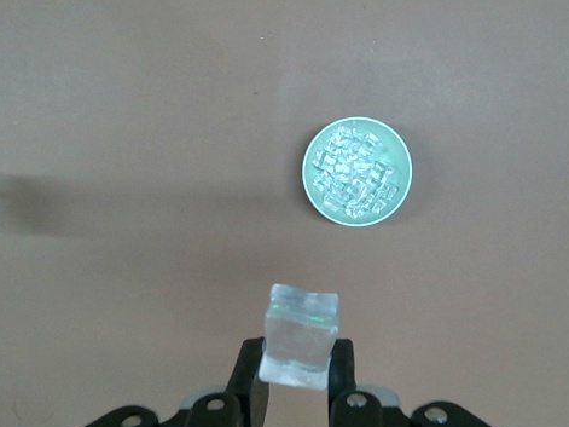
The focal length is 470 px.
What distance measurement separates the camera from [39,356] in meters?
0.71

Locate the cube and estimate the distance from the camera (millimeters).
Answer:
(298, 334), 151 millimeters

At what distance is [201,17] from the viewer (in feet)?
1.96

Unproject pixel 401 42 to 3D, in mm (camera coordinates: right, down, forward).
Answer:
(150, -219, 580)

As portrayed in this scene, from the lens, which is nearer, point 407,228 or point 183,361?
point 407,228

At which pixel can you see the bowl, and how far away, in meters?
[308,171], 0.587 meters

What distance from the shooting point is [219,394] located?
0.12m

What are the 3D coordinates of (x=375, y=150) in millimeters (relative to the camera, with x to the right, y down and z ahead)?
(117, -81, 590)

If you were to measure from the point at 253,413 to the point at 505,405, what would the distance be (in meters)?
0.66

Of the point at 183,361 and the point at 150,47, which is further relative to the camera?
the point at 183,361

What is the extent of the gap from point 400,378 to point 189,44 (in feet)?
1.77

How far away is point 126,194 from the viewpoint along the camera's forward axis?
2.135 ft

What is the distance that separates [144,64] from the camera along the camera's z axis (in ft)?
2.02

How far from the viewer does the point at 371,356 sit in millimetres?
662

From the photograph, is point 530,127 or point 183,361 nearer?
point 530,127

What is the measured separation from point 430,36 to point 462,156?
0.16 m

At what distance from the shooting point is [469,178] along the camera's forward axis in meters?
0.60

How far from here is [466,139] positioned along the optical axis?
59.4 centimetres

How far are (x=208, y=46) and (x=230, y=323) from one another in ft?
1.23
